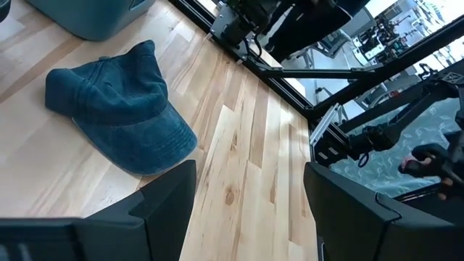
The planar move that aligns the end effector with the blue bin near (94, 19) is 216 millimetres to the left and 95 millimetres up.
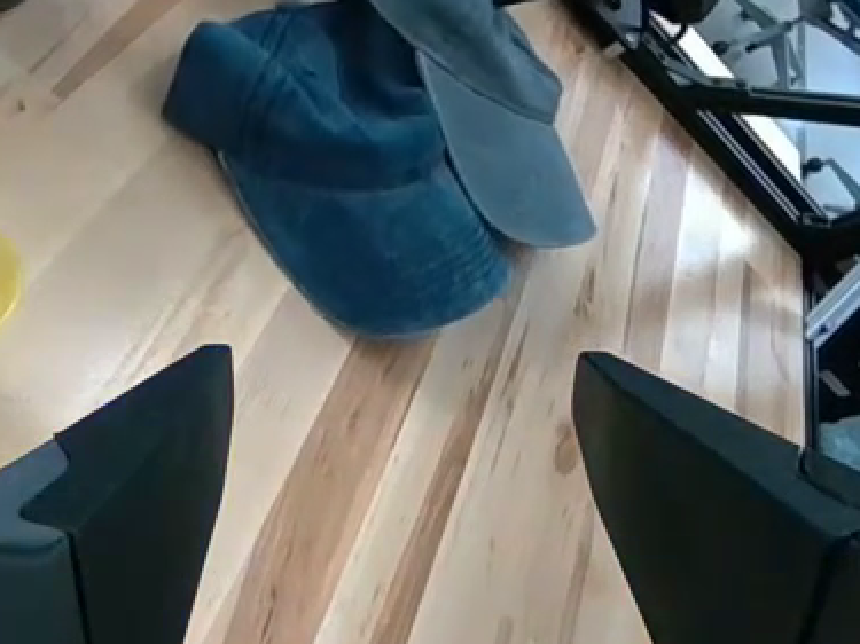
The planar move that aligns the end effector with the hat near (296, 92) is 37 millimetres to the left and 10 millimetres up.
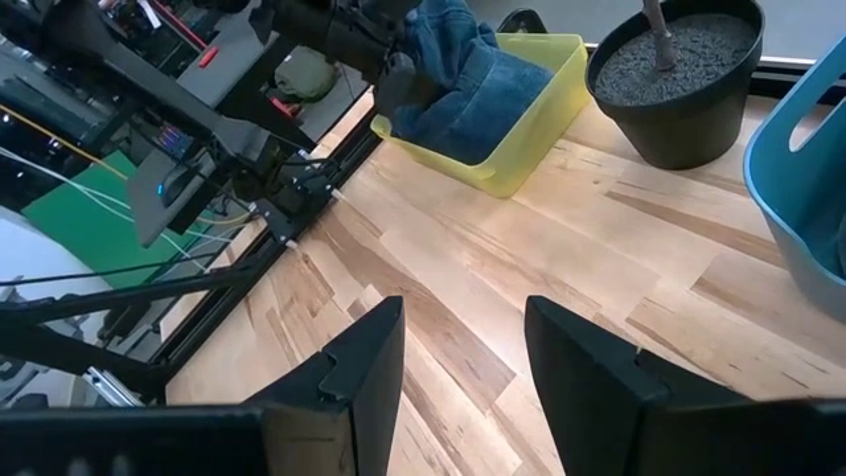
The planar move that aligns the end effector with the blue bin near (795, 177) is 208 millimetres to the right and 1 millimetre up.
